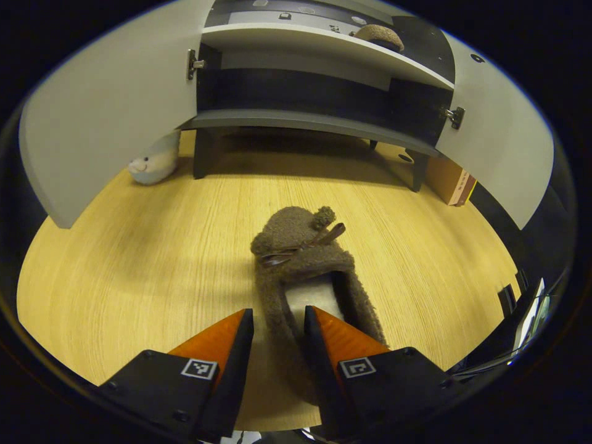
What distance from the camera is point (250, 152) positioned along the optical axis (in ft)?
1.419

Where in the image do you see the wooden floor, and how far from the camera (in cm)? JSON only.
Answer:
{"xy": [129, 265], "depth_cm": 18.1}

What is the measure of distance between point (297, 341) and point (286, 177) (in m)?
0.313

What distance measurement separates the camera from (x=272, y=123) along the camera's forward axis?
267mm

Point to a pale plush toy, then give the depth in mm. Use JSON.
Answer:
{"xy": [153, 166], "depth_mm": 285}

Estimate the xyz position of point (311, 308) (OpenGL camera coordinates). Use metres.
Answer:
(0.014, -0.078, -0.142)

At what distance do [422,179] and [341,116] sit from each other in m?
0.257

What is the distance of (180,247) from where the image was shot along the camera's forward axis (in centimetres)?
21.9

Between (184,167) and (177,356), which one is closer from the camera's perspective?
(177,356)

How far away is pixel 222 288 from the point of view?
19.3cm

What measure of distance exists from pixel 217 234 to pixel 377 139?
0.316 m

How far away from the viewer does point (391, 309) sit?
0.203 meters

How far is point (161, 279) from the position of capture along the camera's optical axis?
18.2cm

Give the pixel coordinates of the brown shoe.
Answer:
[308,271]

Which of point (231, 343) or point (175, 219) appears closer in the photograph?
point (231, 343)

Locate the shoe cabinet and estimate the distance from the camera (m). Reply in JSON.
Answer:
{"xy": [308, 117], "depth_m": 0.289}

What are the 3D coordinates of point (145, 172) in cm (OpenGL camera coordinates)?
(-28.3, 11.1, -28.4)

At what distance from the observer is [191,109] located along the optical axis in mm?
221

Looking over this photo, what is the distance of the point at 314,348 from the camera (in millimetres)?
91

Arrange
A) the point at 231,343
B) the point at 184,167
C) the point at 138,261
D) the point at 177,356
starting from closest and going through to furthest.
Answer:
1. the point at 177,356
2. the point at 231,343
3. the point at 138,261
4. the point at 184,167

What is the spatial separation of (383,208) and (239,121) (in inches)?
11.93
